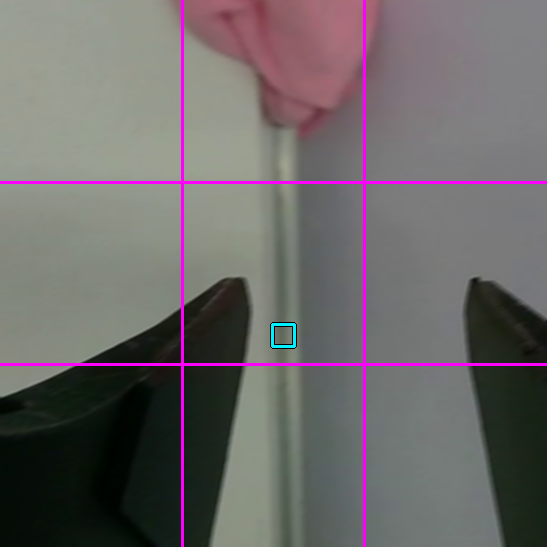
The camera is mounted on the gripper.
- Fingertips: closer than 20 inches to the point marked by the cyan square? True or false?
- True
